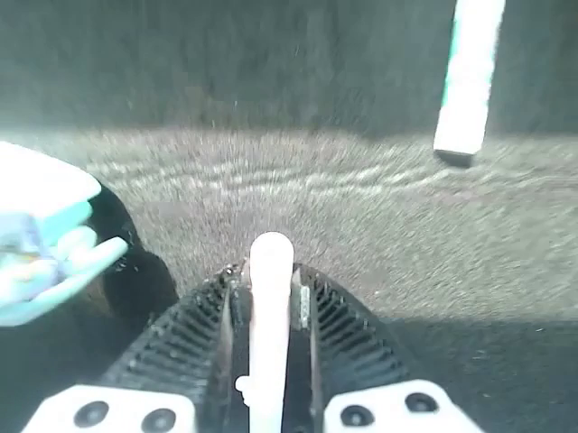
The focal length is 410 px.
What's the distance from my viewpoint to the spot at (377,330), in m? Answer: Roughly 0.098 m
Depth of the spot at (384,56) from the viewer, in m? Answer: Roughly 0.204 m
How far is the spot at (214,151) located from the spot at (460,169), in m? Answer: Roughly 0.126 m
